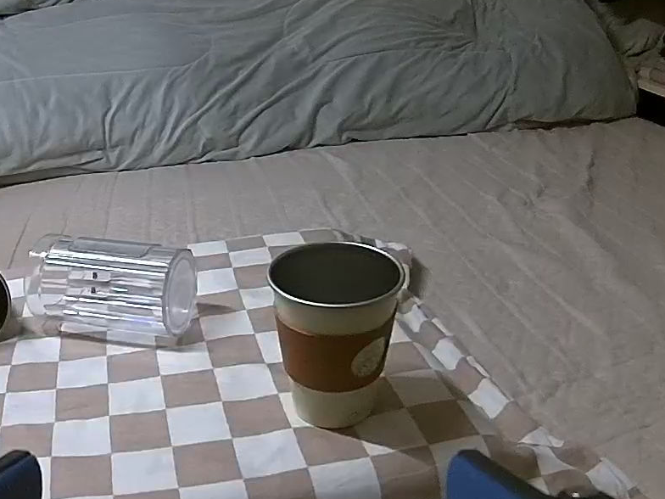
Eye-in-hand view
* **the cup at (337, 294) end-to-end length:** 4.6 inches.
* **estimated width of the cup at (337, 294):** 2.7 inches.
